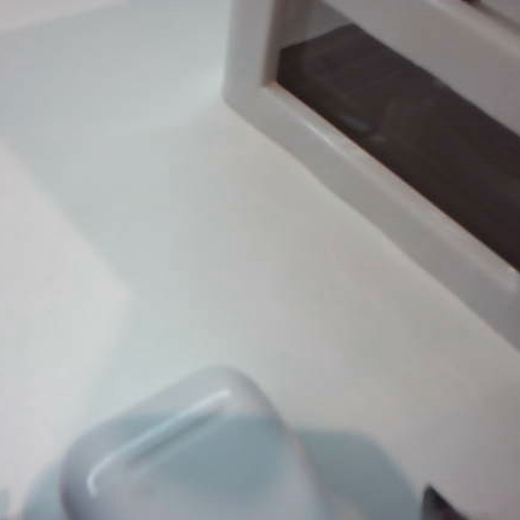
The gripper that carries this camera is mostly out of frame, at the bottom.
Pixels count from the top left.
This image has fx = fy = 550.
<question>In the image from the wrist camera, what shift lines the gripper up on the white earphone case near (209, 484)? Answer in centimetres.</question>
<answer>Needs 0.1 centimetres to the right and 0.6 centimetres up to point at the white earphone case near (209, 484).</answer>
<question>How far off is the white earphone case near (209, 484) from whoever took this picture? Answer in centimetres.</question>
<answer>9.3 centimetres from the camera.</answer>
